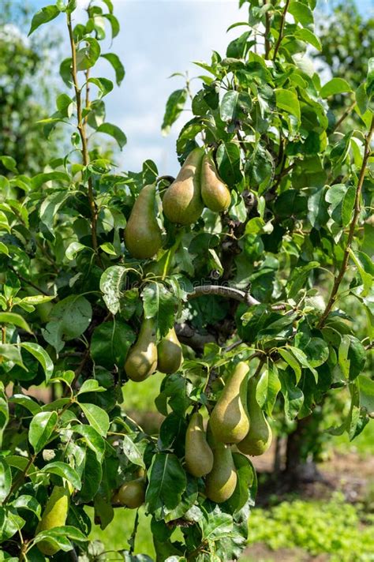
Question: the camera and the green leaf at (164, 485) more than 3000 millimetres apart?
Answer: No

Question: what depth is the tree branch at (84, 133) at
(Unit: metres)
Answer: 1.726

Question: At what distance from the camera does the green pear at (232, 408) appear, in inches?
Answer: 60.9

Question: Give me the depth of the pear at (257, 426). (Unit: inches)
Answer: 62.4

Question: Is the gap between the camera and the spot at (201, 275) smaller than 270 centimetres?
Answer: Yes

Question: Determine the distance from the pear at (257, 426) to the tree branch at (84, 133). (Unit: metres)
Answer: 0.538

